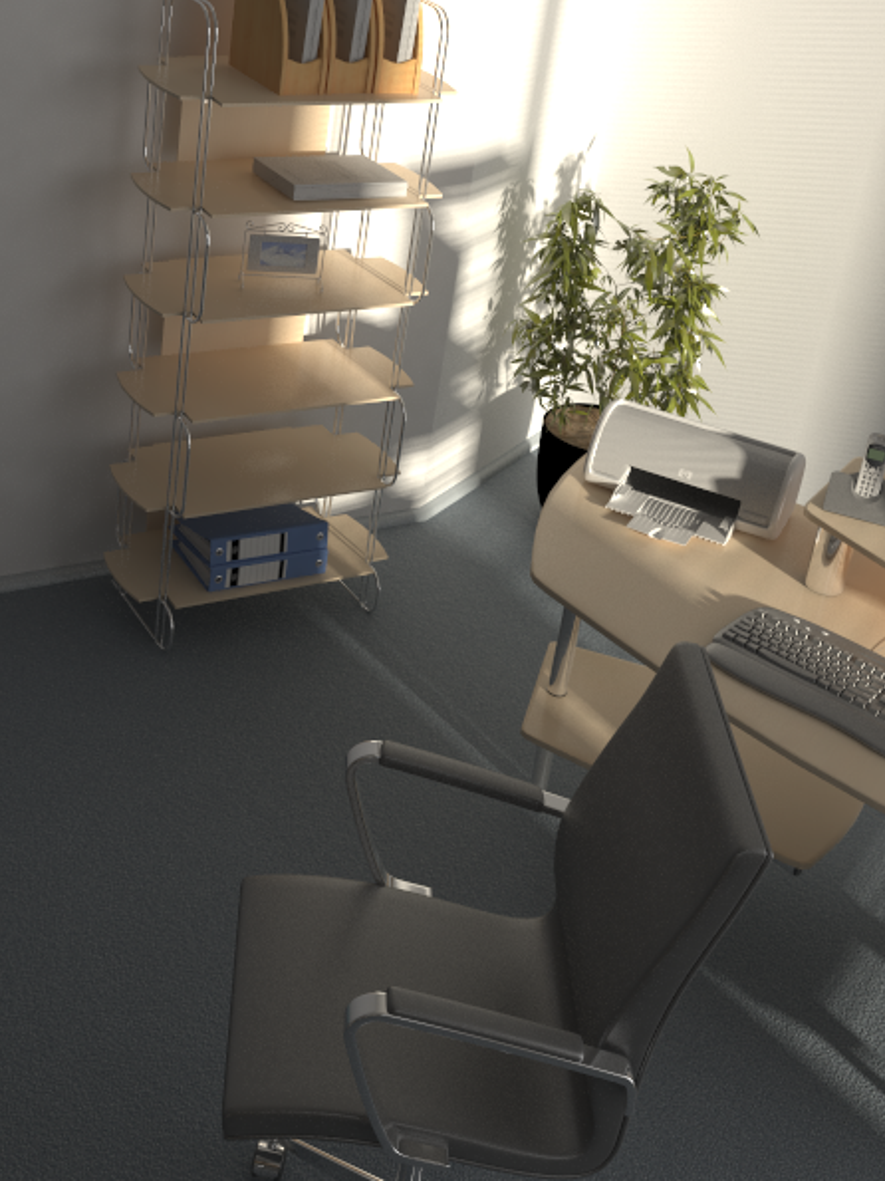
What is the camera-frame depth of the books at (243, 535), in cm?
444.5
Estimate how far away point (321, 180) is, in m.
4.081
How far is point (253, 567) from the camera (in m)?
4.425
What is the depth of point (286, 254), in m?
4.083
